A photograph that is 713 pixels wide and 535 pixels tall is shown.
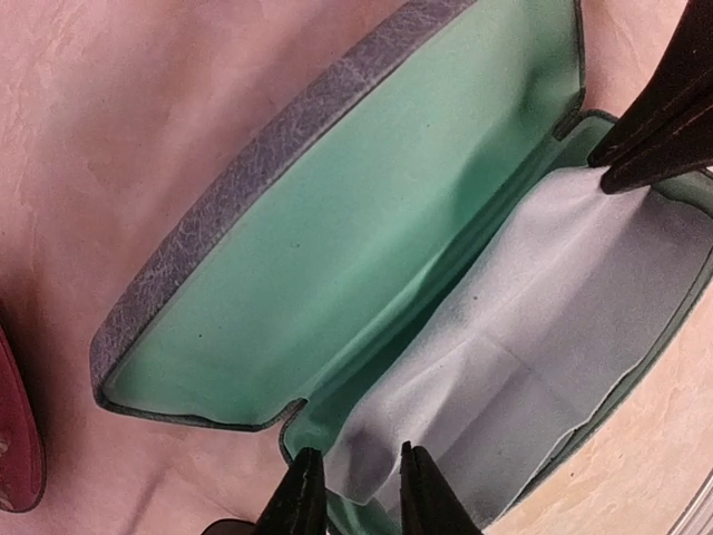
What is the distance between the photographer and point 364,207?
0.334 feet

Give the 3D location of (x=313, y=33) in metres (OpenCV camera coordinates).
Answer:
(-0.015, -0.081, 0.120)

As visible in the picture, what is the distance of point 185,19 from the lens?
117 millimetres

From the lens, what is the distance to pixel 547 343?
0.334ft

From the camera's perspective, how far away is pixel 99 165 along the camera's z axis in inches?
4.89

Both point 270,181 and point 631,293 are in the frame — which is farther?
point 631,293

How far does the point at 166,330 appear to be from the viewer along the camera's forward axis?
0.264 ft

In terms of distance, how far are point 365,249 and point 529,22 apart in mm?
77

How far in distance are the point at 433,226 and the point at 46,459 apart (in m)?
0.217

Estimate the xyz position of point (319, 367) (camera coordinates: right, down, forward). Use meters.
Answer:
(-0.012, 0.032, 0.124)

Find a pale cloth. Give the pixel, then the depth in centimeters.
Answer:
(501,380), 10.6 centimeters

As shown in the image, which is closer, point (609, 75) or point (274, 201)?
point (274, 201)

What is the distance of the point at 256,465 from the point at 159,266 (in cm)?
10.2

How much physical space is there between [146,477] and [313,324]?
11.5 cm

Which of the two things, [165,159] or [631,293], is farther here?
[165,159]

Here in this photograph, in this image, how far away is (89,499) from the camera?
5.69 inches

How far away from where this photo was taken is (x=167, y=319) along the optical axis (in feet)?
0.256

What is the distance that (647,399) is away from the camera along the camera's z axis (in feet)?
0.460
